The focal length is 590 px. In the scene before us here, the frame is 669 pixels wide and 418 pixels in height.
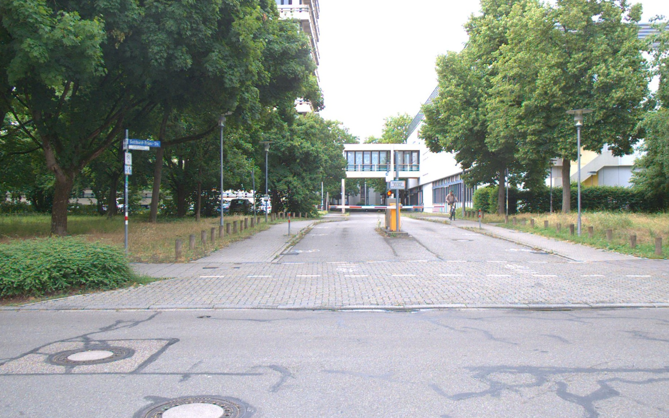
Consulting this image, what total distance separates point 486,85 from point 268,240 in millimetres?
20543

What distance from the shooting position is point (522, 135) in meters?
28.9

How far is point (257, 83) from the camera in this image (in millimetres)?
19094

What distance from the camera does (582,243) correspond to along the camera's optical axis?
1891 centimetres

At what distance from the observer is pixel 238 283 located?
37.5 feet

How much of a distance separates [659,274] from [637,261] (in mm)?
2145

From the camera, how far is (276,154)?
140 feet

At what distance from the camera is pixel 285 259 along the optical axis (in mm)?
15441

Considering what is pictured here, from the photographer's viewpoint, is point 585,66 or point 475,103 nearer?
point 585,66

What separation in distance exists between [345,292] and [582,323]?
4.03m

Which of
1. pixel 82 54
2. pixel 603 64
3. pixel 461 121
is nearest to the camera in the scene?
pixel 82 54

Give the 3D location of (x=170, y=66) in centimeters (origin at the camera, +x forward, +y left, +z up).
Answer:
(1510, 418, 349)

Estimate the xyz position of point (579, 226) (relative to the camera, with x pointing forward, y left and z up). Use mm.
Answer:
(20841, -8648, -601)

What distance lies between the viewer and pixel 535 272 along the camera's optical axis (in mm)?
12719

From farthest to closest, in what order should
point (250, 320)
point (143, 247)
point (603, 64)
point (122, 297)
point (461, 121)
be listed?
point (461, 121) → point (603, 64) → point (143, 247) → point (122, 297) → point (250, 320)

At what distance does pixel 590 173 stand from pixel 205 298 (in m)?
38.5

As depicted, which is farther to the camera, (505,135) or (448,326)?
(505,135)

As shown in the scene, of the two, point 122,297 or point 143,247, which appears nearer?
point 122,297

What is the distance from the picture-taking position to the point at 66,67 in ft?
47.7

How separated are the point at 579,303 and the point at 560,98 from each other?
20144 mm

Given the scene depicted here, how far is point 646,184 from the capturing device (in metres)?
36.4

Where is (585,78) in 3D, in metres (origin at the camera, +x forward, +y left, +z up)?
(27.37, -11.67, 5.79)

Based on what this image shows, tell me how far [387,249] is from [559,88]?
1550 cm
